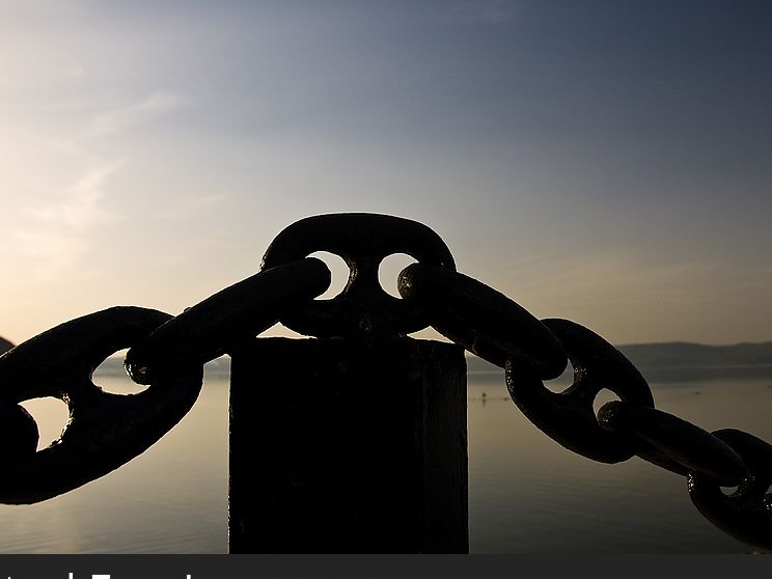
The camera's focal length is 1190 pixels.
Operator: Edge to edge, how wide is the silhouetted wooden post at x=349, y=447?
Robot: approx. 25 centimetres
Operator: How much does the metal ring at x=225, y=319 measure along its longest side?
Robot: approx. 23 centimetres
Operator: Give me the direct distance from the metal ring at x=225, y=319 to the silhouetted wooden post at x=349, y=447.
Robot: approx. 19 centimetres
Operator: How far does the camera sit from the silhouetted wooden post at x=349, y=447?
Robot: approx. 125 centimetres
